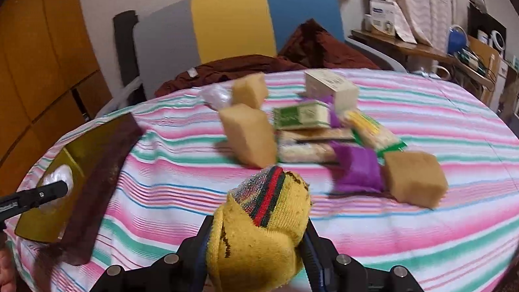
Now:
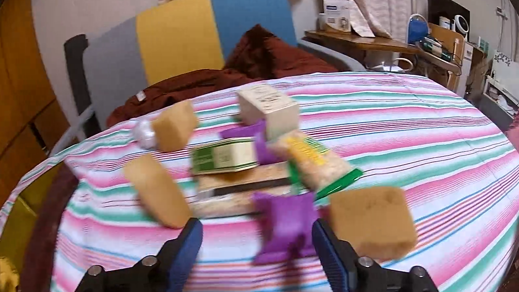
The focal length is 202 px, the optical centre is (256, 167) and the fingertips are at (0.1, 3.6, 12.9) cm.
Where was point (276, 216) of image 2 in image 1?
[352, 156]
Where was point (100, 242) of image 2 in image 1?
[176, 179]
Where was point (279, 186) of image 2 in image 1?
[348, 143]
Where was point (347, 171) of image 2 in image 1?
[396, 142]
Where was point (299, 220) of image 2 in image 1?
[367, 164]
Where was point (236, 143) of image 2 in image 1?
[319, 105]
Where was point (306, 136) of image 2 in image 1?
[363, 113]
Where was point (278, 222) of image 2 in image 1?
[354, 160]
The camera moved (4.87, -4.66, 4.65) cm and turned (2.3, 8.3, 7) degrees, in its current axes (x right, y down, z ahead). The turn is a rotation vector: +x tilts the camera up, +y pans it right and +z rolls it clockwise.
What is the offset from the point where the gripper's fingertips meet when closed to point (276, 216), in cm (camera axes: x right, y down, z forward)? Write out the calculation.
In image 1: (352, 156)
Lens distortion: small
Without the rotation = (352, 156) rotated by (-2.3, -8.3, -7) degrees = (317, 155)
Shift in y = 155 - 216 = -61 px
Pixels from centre = 155 - 167 = -12 px
Depth = (focal length * move down - pixels from centre * move ahead) / shift = (202 * (-4.66) - (-12) * 4.65) / (-61) = (-941.32 - (-55.8)) / (-61) = -885.52 / (-61) = 14.5 cm
Right of the camera ≈ 1.5 cm
Down from the camera ≈ 3.7 cm
Offset = (right, down, depth) - fingertips = (1.5, 3.7, 14.5) - (0.1, 3.6, 12.9) = (1.4, 0.1, 1.6) cm
Between the fingers? no
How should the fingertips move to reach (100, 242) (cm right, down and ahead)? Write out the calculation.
In image 1: (176, 179)
Lens distortion: too large to triangulate
Depth by eye ≈ 16.6 cm
Right of the camera ≈ -17.7 cm
Down from the camera ≈ 8.5 cm
Offset = (right, down, depth) - fingertips = (-17.7, 8.5, 16.6) - (0.1, 3.6, 12.9) = (-17.8, 4.9, 3.7) cm
Between the fingers? no
